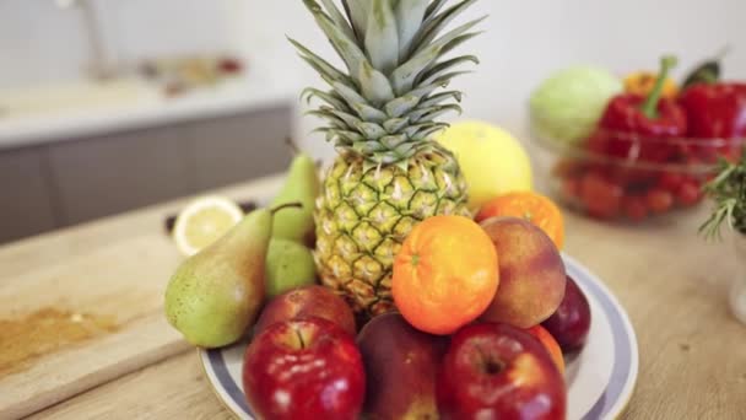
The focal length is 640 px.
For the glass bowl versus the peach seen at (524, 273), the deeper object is the glass bowl.
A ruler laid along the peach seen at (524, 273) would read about 7.1 centimetres.
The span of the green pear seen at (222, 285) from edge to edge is 6.2 centimetres.
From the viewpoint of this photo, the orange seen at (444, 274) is 38.8 centimetres away.
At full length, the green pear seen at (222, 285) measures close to 11.2 centimetres.
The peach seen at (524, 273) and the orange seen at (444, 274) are 5.7 centimetres apart.
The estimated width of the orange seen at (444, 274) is 7.4 centimetres.
